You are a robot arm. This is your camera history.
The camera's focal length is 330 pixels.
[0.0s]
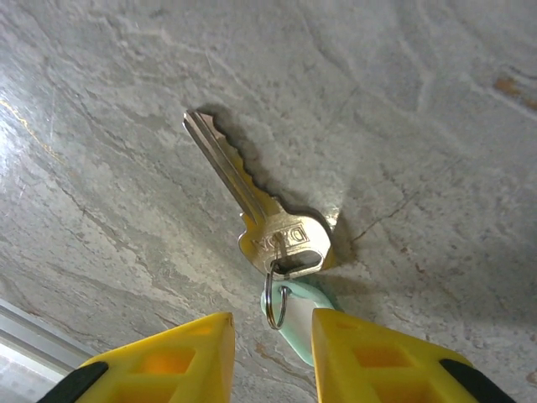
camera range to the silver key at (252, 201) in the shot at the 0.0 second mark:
82 mm
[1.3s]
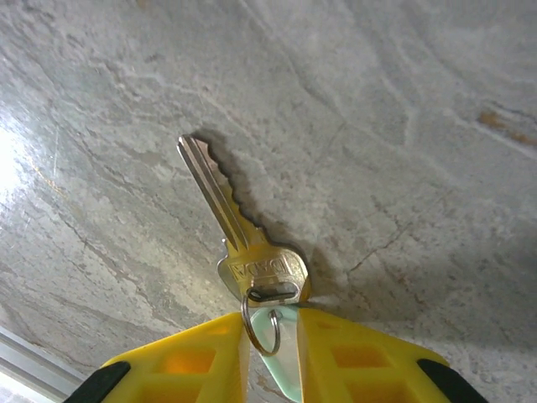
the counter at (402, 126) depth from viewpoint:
61 mm
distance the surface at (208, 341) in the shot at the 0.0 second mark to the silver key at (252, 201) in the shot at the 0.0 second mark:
34 mm
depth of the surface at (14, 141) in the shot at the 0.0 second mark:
91 mm
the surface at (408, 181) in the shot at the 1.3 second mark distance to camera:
67 mm
